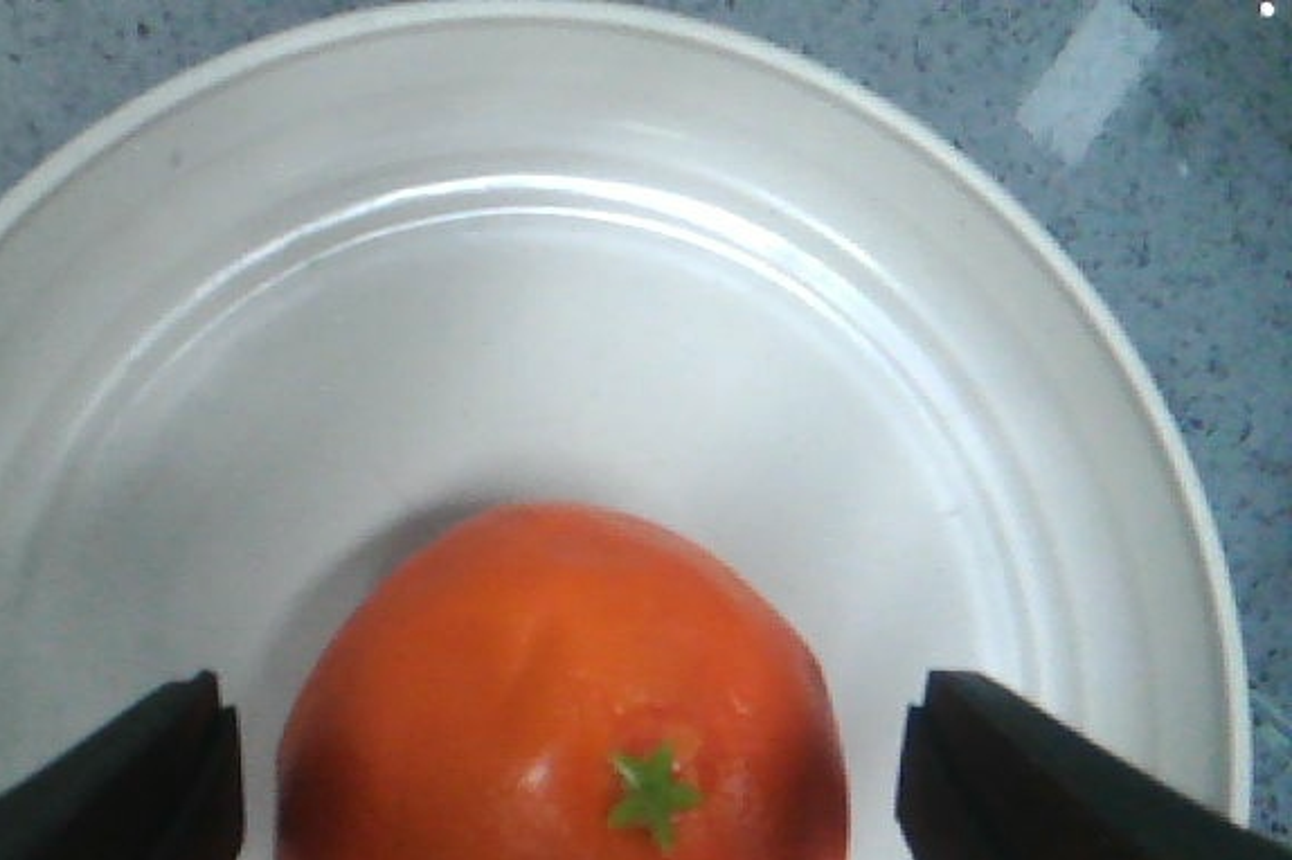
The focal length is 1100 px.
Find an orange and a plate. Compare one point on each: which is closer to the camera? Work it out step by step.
Orange: at (563, 816), depth ≈ 11.0 cm
Plate: at (415, 264), depth ≈ 17.5 cm
Compare the depths: 11.0 < 17.5
Answer: orange
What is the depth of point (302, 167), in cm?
16.1
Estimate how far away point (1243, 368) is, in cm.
20.8
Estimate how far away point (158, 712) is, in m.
0.097
